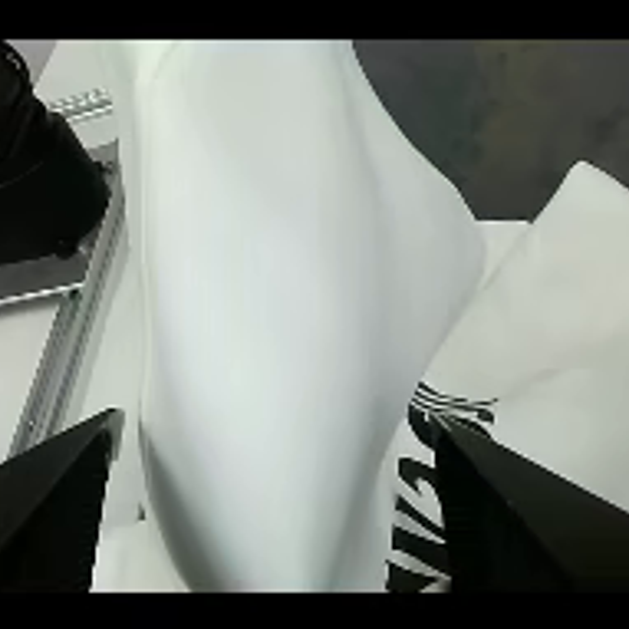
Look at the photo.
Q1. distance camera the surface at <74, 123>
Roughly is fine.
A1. Approximately 81cm

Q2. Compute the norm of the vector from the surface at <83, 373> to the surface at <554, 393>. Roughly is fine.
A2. Approximately 32cm

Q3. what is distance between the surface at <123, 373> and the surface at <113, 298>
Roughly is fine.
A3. Approximately 9cm

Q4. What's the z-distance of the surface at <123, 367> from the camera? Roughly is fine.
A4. Approximately 53cm

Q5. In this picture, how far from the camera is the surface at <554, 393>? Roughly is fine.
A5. Approximately 39cm

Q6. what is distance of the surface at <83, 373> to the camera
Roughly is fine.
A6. Approximately 54cm

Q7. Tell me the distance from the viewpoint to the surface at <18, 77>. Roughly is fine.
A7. Approximately 52cm

